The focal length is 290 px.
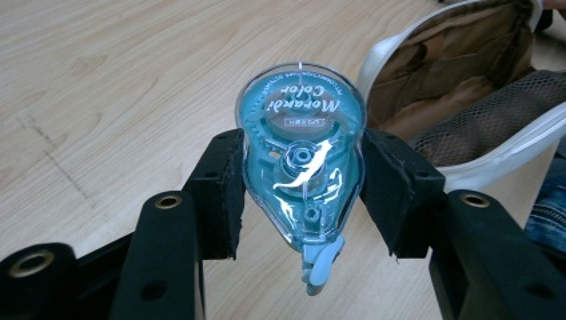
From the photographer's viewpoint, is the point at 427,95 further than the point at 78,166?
Yes

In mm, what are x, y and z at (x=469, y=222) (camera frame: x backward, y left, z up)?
(-64, -42, -14)

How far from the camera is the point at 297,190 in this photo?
0.303 ft

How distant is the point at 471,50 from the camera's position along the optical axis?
27.6cm

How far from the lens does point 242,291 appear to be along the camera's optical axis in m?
0.206

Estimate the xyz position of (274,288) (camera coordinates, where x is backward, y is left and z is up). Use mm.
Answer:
(-209, 6, -93)

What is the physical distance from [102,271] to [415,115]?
293mm

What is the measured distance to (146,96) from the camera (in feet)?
0.926

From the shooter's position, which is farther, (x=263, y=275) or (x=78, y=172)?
(x=78, y=172)

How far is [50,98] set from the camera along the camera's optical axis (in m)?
0.270

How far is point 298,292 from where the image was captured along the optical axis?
0.209 metres

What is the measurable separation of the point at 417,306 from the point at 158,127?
261mm

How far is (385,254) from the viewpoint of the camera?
22.9 centimetres

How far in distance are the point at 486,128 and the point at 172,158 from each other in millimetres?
259

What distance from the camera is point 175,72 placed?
0.990 feet

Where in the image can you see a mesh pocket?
[493,120]

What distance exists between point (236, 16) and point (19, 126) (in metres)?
0.252
